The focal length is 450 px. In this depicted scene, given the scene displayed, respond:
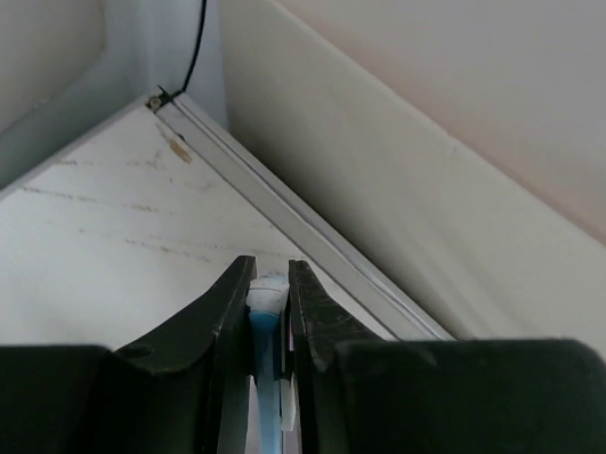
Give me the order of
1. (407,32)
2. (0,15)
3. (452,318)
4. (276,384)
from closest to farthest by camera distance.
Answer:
(276,384), (407,32), (0,15), (452,318)

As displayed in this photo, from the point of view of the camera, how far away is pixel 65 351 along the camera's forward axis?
0.034 m

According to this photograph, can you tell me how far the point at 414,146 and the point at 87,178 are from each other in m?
0.270

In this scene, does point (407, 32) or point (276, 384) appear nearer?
point (276, 384)

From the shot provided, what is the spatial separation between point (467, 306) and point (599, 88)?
0.732 feet

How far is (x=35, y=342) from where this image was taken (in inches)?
12.65

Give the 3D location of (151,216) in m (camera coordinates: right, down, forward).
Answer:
(-0.131, -0.009, 0.380)

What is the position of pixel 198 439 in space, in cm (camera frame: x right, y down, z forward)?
(-1.5, 2.9, 6.2)

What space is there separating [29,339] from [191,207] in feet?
0.526

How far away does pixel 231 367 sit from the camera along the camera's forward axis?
0.085 meters

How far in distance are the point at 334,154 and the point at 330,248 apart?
0.092 meters

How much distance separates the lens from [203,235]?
0.388 metres

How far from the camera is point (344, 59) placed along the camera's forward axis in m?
0.316

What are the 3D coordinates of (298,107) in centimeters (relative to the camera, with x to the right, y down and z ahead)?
(-0.4, -10.7, 39.8)

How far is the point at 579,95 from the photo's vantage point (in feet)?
0.732

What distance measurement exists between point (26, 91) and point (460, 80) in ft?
1.259

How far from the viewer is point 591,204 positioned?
257mm

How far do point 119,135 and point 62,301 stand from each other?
6.09 inches

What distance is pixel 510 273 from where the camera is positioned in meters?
0.325

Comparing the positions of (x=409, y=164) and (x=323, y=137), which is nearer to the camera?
(x=409, y=164)

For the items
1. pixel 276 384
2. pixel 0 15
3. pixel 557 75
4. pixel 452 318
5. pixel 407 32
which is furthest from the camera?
pixel 452 318

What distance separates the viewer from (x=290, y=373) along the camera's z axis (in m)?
0.122

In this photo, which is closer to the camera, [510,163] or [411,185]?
[510,163]
